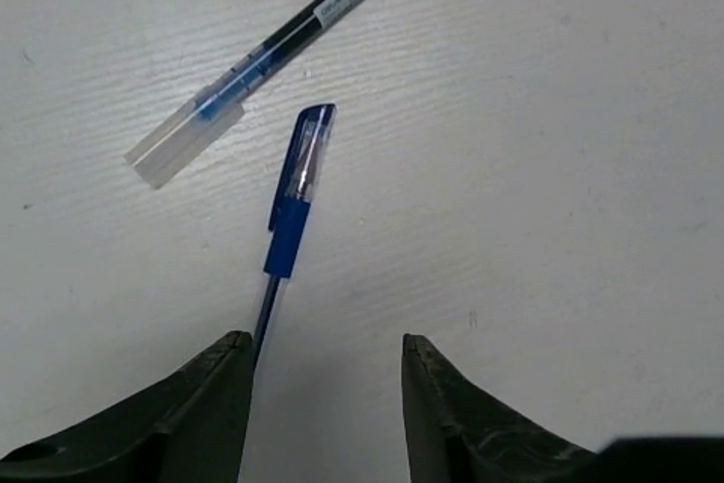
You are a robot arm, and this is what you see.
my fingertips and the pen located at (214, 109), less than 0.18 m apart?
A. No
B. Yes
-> B
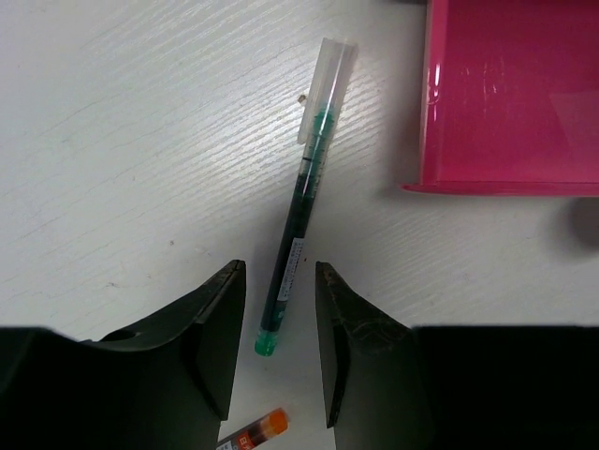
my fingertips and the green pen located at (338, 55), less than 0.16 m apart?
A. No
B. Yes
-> B
